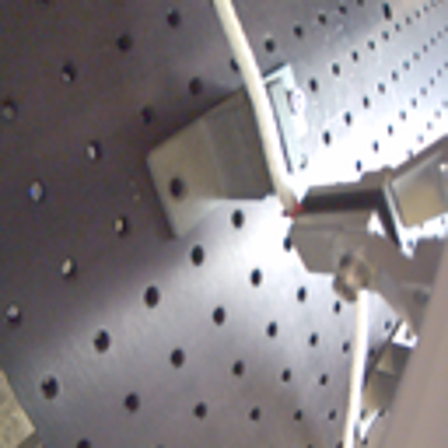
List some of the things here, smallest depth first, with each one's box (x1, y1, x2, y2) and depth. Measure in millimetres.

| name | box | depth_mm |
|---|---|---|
| metal bracket | [147, 66, 308, 234] | 161 |
| metal bracket | [360, 322, 416, 441] | 248 |

